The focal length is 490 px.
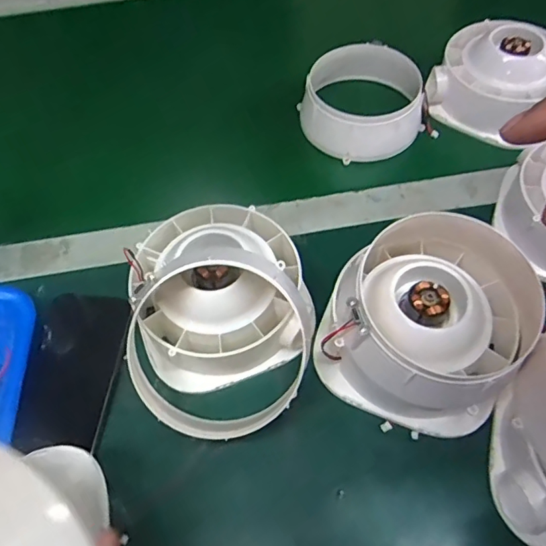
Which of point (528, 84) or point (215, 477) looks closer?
point (215, 477)

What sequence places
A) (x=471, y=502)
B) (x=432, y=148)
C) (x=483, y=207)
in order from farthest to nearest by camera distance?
(x=432, y=148) → (x=483, y=207) → (x=471, y=502)

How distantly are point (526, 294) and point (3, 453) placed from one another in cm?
32.1

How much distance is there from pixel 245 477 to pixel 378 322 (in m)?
0.146

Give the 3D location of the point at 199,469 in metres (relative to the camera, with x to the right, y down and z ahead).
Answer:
(-0.053, 0.141, 0.359)

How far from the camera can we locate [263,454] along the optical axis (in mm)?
361

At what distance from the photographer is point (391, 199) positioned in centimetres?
46.3

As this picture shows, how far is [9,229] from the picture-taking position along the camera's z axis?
0.981 meters

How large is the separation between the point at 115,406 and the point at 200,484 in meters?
0.086

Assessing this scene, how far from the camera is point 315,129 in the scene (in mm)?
495

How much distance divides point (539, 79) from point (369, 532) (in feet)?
1.471

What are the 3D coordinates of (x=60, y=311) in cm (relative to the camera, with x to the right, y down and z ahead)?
(-26.1, 4.8, 60.7)

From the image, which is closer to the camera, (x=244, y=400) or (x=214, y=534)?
(x=214, y=534)

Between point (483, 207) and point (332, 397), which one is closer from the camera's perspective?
point (332, 397)

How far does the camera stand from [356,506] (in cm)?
34.4

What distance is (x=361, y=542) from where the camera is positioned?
33.6 centimetres

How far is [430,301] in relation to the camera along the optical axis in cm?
33.8

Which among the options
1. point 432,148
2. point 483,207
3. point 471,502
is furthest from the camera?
point 432,148

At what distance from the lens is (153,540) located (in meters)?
0.337

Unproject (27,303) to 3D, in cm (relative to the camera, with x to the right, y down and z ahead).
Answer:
(-19.7, 2.5, 39.5)

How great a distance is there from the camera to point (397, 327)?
12.97 inches

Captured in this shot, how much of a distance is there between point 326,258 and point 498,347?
0.158 metres

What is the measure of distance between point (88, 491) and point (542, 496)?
0.267 meters
